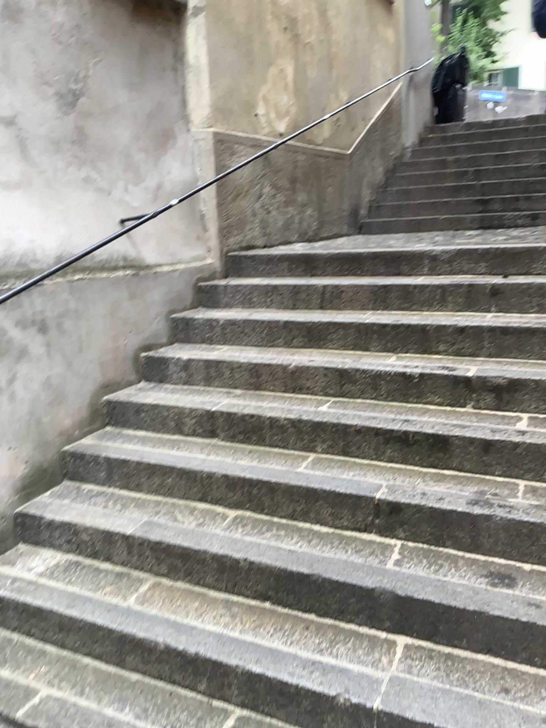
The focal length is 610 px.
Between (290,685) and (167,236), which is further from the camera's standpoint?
(167,236)

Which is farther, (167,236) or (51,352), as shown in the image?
(167,236)

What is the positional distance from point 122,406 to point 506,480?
5.94 ft

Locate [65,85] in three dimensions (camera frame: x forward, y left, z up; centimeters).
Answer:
(302, 103, 135)

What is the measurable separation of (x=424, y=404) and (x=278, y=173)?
2583 millimetres

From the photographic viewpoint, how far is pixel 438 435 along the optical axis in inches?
94.6

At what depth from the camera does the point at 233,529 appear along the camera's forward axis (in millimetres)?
2334

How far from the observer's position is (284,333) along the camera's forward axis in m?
3.33

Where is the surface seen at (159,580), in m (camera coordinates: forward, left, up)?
(2.28, 0.42, -0.84)

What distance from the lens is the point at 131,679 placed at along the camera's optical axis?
2.02 m

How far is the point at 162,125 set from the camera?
3.63m

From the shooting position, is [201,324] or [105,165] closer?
[105,165]

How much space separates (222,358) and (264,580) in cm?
130

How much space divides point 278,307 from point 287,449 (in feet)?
3.69

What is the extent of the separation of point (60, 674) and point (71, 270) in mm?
1751

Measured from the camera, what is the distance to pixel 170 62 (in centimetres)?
371

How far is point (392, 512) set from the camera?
2.21 meters

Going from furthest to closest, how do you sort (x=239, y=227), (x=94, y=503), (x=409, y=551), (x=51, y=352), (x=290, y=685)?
(x=239, y=227) > (x=51, y=352) > (x=94, y=503) > (x=409, y=551) > (x=290, y=685)

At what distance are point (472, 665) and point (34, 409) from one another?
2015 mm

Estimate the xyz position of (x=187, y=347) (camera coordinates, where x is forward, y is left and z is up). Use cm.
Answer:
(327, 45, 5)

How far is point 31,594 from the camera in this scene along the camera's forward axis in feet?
7.44

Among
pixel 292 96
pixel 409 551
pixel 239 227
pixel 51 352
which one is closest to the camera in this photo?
pixel 409 551

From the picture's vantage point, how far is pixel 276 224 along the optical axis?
4.63m
